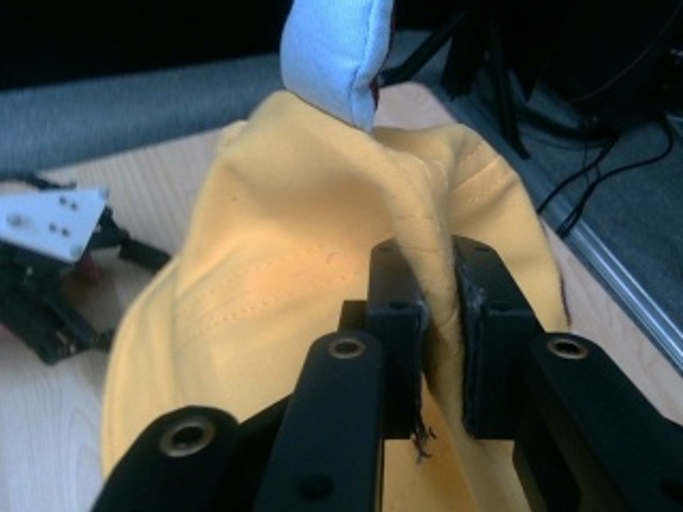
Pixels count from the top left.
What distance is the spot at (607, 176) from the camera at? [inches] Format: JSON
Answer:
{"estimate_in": 54.5}
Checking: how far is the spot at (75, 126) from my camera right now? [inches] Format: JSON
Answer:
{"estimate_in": 46.1}
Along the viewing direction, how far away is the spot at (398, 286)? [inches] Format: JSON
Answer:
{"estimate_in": 3.3}
